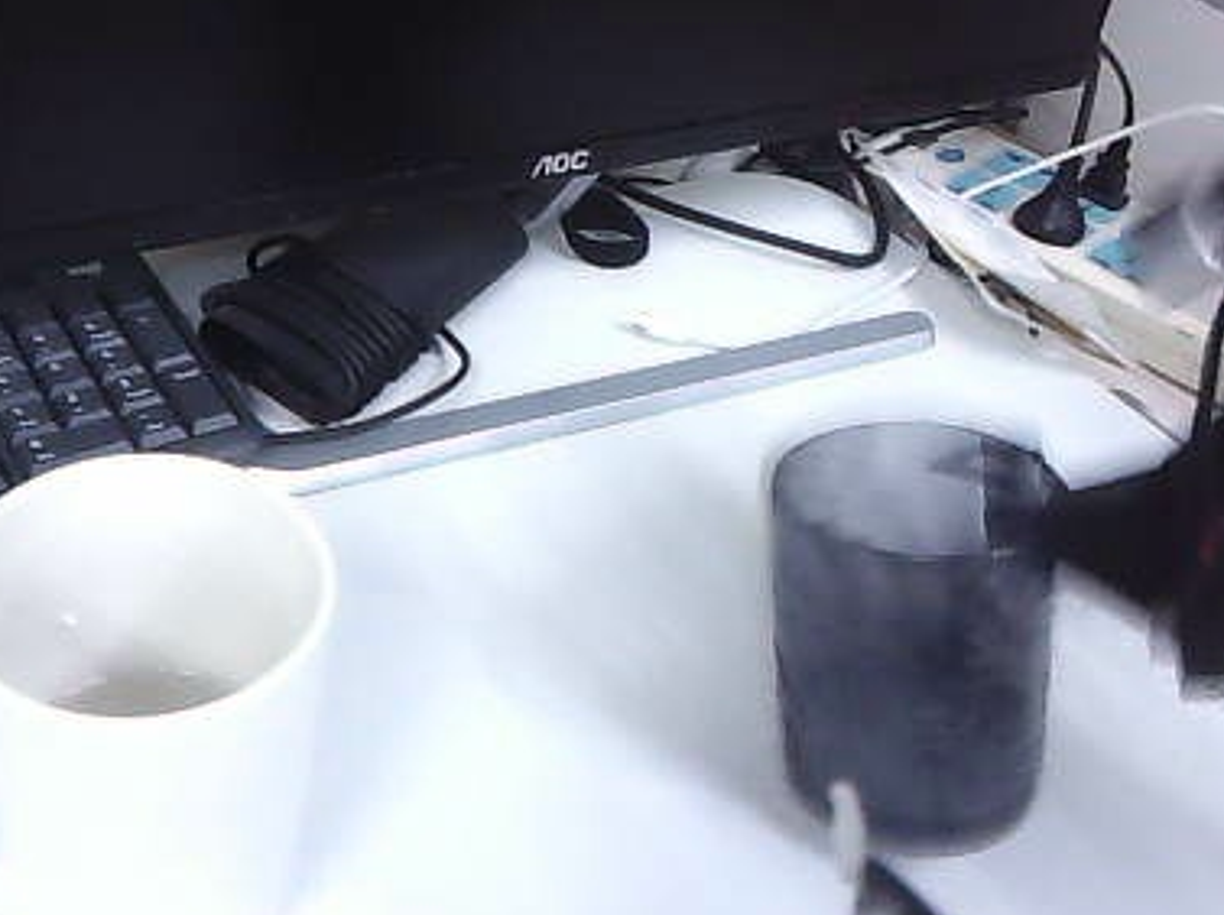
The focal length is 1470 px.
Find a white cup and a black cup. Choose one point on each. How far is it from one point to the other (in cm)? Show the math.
White cup: at (137, 608), depth ≈ 37.7 cm
Black cup: at (959, 692), depth ≈ 38.5 cm
Gap across the image ≈ 21.4 cm
Depth gap = 38.5 − 37.7 = 0.8 cm
Distance = √(gap across the image² + depth gap²) = √(21.4² + 0.8²) = 21.4 cm
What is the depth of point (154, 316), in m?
0.560
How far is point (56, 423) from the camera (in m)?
0.512
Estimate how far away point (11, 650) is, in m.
0.354
